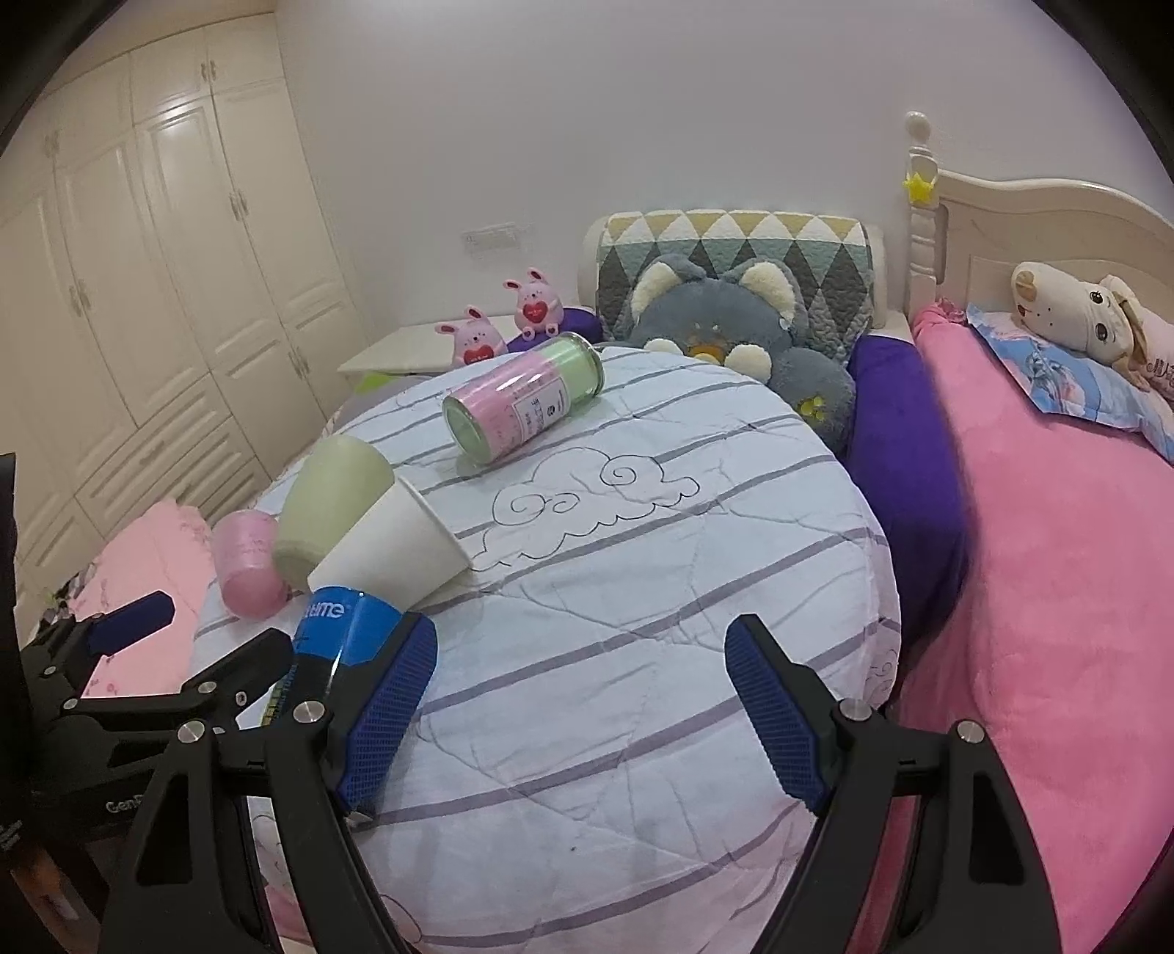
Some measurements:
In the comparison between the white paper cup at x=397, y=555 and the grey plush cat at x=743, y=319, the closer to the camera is the white paper cup.
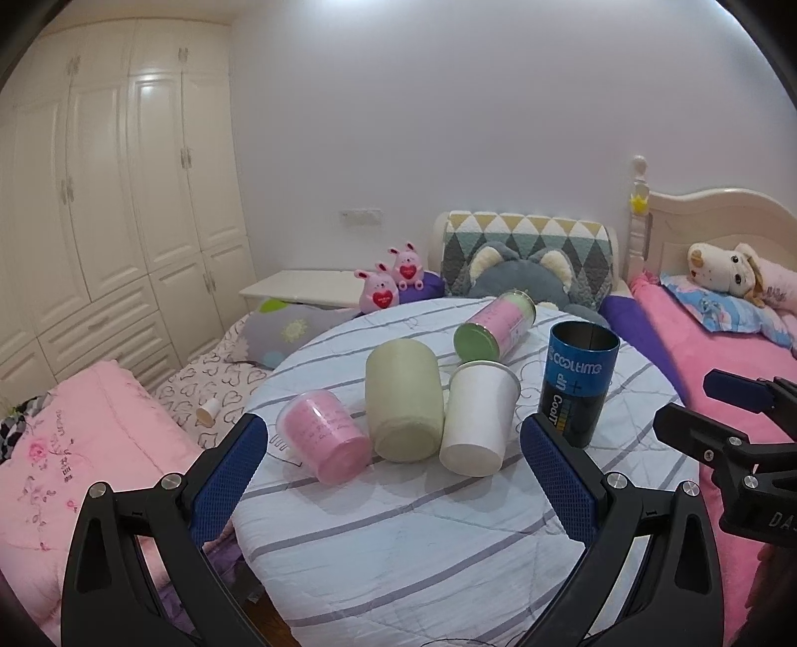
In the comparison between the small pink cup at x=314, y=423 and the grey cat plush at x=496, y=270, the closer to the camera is the small pink cup.
